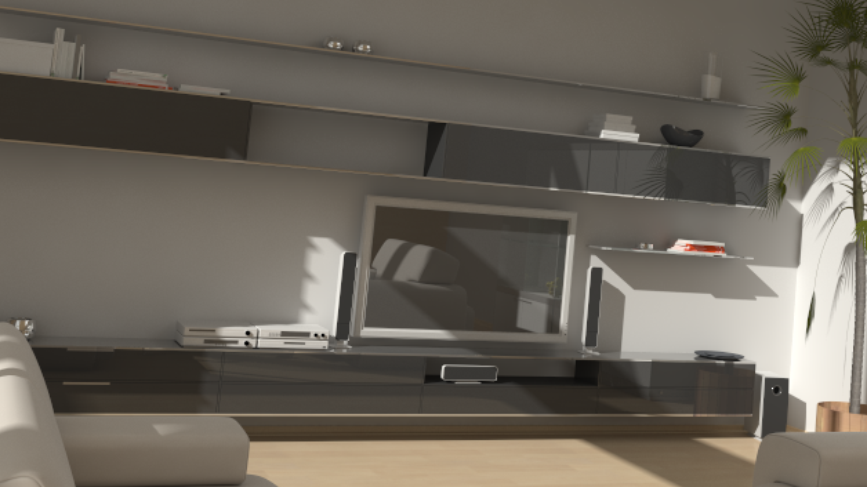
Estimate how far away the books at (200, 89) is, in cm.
597.5
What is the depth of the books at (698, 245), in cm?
719.7
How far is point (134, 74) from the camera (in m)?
5.840
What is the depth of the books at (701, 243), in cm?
718.5
